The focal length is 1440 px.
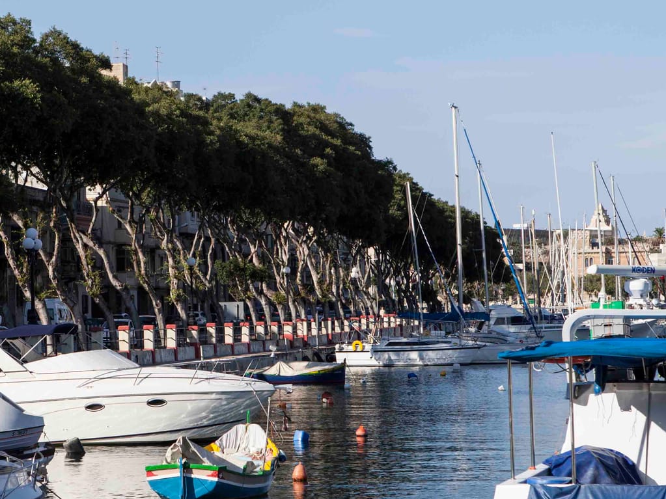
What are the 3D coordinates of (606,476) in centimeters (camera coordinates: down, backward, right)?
(343, -2197, 412)

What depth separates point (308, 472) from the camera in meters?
35.7

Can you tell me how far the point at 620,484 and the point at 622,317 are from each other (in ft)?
14.2

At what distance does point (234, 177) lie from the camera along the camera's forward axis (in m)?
77.1

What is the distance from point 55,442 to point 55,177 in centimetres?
2376

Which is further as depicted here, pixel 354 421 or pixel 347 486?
pixel 354 421

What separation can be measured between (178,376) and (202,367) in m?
22.1

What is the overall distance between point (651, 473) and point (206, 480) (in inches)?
372

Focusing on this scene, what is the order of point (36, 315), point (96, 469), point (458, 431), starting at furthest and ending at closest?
point (36, 315) > point (458, 431) > point (96, 469)

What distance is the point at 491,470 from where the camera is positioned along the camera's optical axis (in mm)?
35193

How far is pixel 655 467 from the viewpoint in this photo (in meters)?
23.9

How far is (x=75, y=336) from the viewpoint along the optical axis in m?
64.0

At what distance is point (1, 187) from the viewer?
51198 mm

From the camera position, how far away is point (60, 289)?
64.4 metres

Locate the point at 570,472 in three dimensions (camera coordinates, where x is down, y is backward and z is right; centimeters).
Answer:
(344, -2243, 366)

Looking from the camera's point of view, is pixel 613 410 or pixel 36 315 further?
pixel 36 315

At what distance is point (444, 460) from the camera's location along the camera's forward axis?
37643 mm

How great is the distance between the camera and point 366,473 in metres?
35.2

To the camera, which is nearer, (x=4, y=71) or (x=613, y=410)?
(x=613, y=410)

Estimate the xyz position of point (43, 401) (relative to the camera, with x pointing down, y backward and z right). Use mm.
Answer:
(4269, -40024, -8116)

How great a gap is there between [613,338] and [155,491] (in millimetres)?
10541

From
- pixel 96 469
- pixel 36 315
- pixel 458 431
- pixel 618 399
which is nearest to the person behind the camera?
pixel 618 399

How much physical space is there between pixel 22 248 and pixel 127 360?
23594 mm
